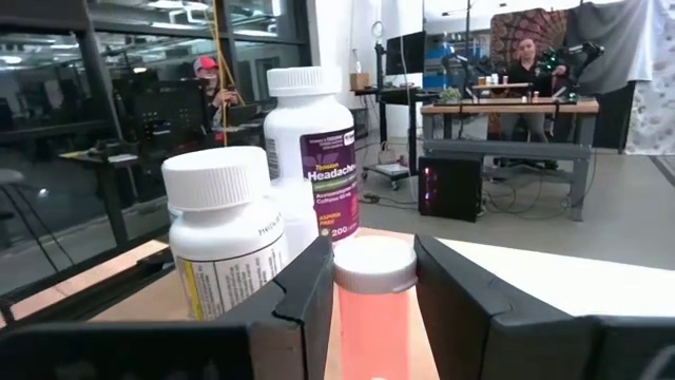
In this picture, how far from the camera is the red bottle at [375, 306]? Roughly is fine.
0.1 m, roughly.
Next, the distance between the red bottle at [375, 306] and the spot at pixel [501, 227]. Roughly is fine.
I'd say 2.4 m.
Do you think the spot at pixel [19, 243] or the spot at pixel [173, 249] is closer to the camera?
The spot at pixel [173, 249] is nearer.
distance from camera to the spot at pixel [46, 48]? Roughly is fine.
I'd say 2.7 m.
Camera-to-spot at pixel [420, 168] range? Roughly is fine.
I'd say 2.5 m.
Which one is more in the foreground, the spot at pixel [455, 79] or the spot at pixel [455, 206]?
the spot at pixel [455, 206]
